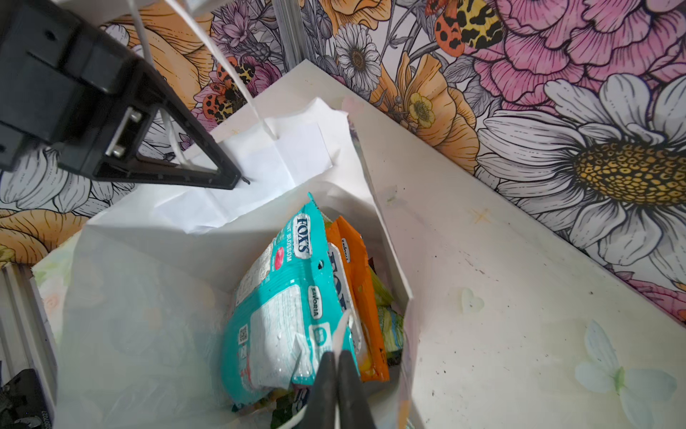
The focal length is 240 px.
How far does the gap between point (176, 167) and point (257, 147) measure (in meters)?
0.057

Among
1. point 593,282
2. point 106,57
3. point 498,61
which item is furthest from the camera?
point 593,282

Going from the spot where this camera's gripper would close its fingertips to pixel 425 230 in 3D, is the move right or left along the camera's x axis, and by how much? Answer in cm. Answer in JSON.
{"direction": "right", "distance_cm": 14.8}

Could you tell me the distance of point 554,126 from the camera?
0.962 feet

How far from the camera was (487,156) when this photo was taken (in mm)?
391

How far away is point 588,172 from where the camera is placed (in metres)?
0.299

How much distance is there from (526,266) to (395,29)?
15.48 inches

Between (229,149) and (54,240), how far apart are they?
560 millimetres

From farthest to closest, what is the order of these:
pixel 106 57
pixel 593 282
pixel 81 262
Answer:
1. pixel 593 282
2. pixel 81 262
3. pixel 106 57

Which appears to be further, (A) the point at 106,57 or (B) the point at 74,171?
(B) the point at 74,171

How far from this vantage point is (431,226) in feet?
1.326

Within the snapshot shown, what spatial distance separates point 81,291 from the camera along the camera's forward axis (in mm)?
170

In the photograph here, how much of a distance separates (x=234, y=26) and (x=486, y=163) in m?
0.529

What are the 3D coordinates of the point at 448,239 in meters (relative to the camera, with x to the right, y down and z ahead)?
(0.184, 0.024, 0.393)

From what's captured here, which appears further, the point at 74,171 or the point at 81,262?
the point at 81,262

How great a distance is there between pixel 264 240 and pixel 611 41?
0.370 meters

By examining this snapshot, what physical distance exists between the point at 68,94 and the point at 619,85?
42.0 centimetres

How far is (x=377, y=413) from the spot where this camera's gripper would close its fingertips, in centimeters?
10.1

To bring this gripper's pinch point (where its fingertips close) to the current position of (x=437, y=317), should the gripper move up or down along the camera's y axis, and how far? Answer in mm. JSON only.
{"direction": "down", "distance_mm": 77}

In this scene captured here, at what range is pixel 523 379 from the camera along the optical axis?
1.038 feet

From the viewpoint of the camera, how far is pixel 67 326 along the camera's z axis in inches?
6.31

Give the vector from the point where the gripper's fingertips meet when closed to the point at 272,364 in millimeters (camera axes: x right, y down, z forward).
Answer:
(-49, 48, 85)

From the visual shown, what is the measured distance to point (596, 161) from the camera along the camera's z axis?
28.6 cm

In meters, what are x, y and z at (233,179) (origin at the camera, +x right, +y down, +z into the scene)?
(-0.081, -0.032, 0.187)

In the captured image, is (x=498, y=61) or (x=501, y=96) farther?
(x=501, y=96)

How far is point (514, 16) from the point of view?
25.6cm

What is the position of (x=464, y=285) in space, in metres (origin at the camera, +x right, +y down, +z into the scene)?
(0.195, 0.087, 0.365)
